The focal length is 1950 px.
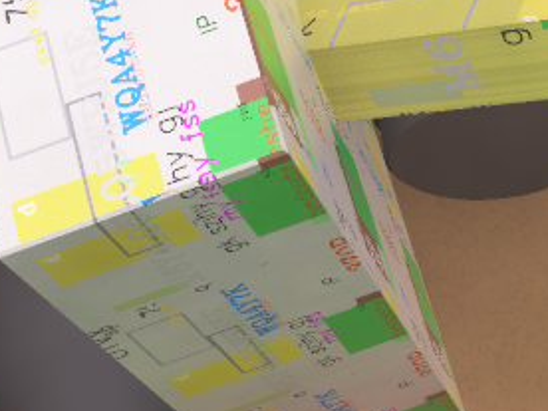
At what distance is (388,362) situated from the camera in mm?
495

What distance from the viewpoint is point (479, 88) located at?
47.0 cm

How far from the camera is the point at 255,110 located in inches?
15.01

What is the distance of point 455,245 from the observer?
691mm

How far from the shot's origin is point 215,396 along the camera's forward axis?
1.586ft
